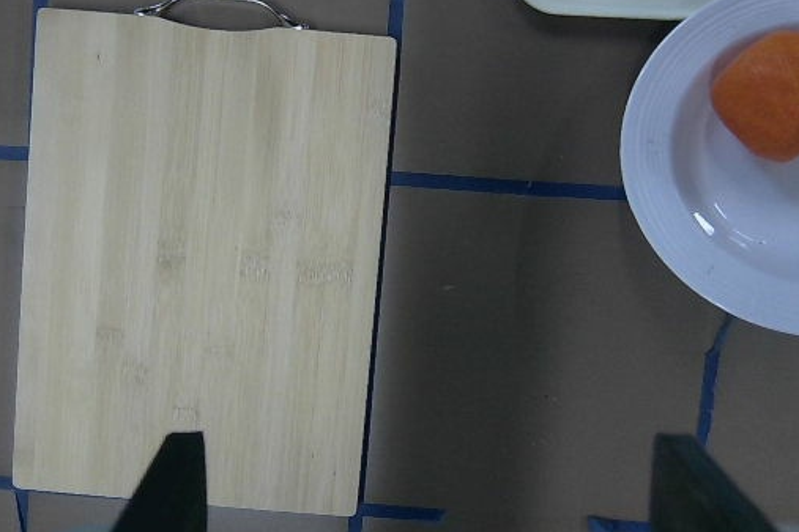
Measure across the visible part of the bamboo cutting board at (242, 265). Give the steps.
Actual span ≈ 24.4 cm
Edges: (24, 248), (377, 277)
Apparent span = √((377 - 24)² + (277 - 248)²) = 354 px
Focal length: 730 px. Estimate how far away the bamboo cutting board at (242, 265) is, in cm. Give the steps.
Depth = focal length · actual span / apparent span = 730 · 24.4 / 354 = 50.3 cm
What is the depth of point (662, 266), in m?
0.51
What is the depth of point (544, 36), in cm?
49.8
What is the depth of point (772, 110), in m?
0.46
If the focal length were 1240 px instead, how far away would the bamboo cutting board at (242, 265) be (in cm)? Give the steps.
Depth = focal length · actual span / apparent span = 1240 · 24.4 / 354 = 85.5 cm
